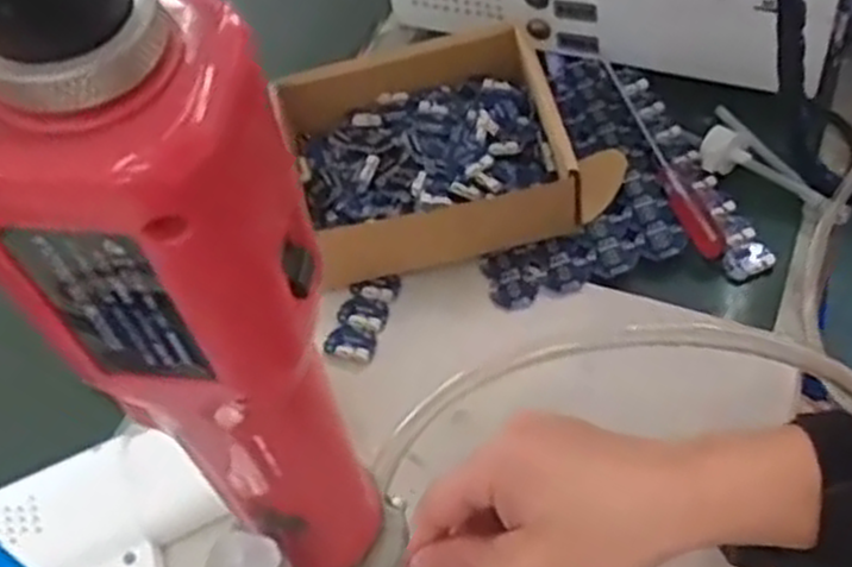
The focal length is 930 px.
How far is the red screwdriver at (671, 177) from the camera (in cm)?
57.3
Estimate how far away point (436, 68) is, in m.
0.546
